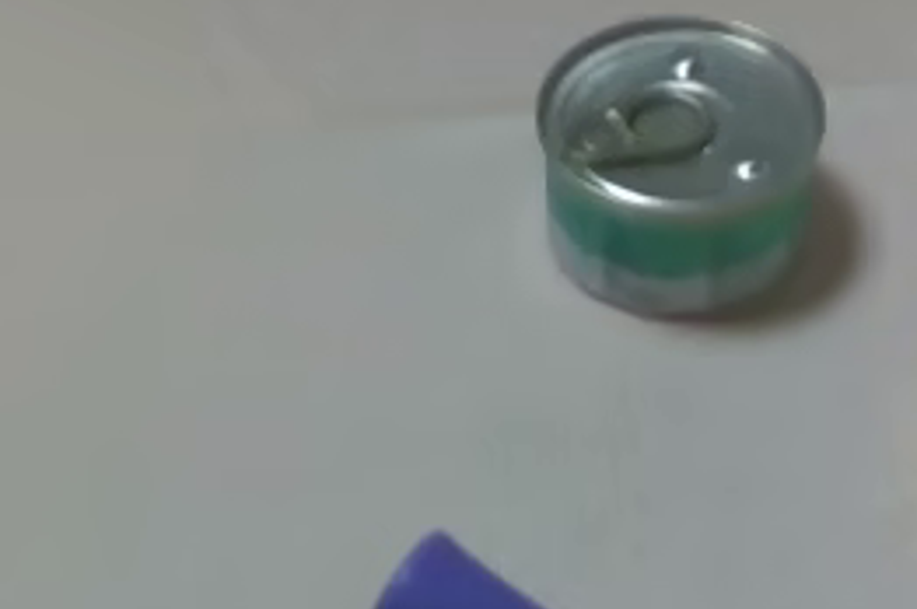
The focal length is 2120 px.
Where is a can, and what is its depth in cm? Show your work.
Pixel: (680, 124)
Edges: (680, 19), (680, 313)
Apparent size = 313 - 19 = 294 px
True size ~ 7.1 cm
Distance = focal length * true size / apparent size = 2120 * 7.1 / 294 = 51.2 cm
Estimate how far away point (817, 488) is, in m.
0.45
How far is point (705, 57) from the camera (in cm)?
48.9
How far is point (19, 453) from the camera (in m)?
0.47
